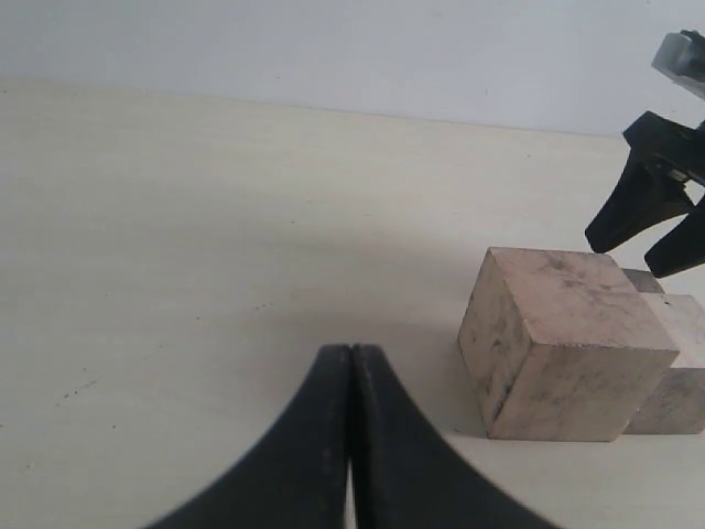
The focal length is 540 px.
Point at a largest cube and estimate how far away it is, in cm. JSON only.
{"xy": [562, 336], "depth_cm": 26.7}
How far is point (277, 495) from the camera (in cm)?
6.4
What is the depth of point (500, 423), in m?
0.30
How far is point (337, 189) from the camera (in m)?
0.52
